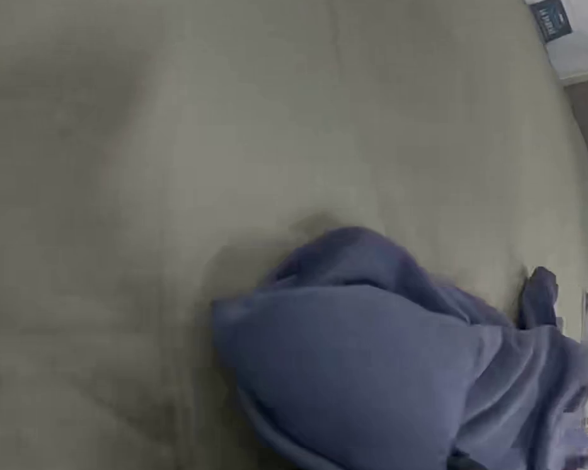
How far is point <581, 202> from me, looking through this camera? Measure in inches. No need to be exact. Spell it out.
twenty-five inches
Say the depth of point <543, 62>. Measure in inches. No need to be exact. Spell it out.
twenty-seven inches
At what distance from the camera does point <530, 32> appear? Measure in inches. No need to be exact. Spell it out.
twenty-six inches
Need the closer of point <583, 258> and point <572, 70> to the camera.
point <583, 258>
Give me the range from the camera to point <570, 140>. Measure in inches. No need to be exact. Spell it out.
twenty-six inches
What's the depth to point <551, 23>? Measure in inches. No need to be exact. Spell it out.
thirty-four inches
